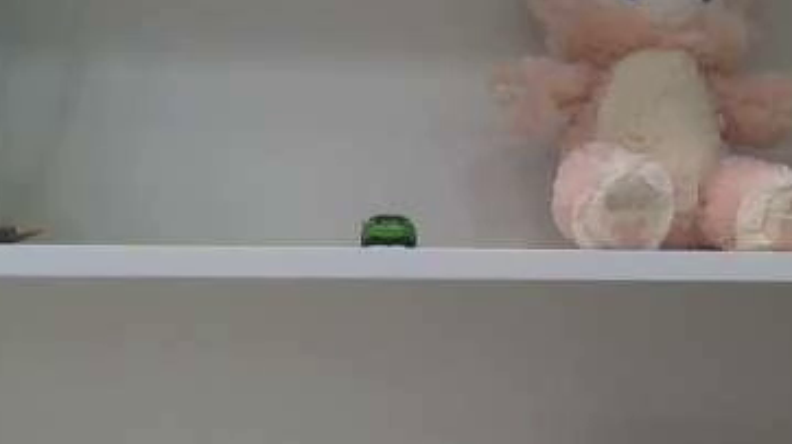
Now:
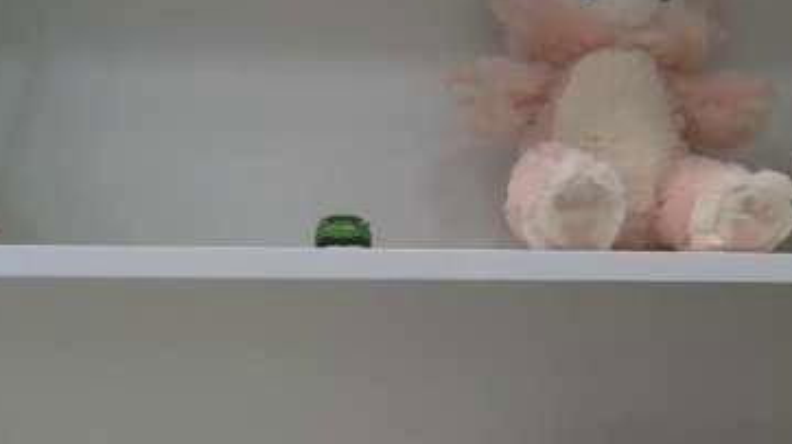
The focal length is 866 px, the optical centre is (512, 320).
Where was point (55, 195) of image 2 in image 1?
[94, 195]
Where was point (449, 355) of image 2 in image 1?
[485, 354]
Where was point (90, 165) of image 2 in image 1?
[128, 164]
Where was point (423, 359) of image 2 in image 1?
[459, 359]
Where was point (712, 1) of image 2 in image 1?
[749, 1]
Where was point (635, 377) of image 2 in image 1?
[670, 376]
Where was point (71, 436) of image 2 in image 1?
[108, 435]
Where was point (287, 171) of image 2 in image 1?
[325, 171]
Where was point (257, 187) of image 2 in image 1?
[294, 186]
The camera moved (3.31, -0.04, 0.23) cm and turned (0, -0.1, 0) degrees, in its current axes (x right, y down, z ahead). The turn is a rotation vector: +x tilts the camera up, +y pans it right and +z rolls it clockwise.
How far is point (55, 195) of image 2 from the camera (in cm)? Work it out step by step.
Match in image 1: (94, 195)
Lens distortion: small
Corrected for the turn = (94, 195) rotated by (0, 0.1, 0) degrees = (96, 195)
Disparity in x = 96 - 55 = 41 px
Pixels from centre = 96 - 512 = -416 px
Depth = (focal length * move right - pixels from centre * move ahead) / disparity = (866 * 3.31 - (-416) * 0.23) / 41 = (2866.46 - (-95.68)) / 41 = 2962.14 / 41 = 72.2 cm
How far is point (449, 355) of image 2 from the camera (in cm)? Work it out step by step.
Match in image 1: (485, 354)
Lens distortion: small
Corrected for the turn = (485, 354) rotated by (0, 0.1, 0) degrees = (487, 354)
Disparity in x = 487 - 449 = 38 px
Pixels from centre = 487 - 512 = -25 px
Depth = (focal length * move right - pixels from centre * move ahead) / disparity = (866 * 3.31 - (-25) * 0.23) / 38 = (2866.46 - (-5.75)) / 38 = 2872.21 / 38 = 75.6 cm
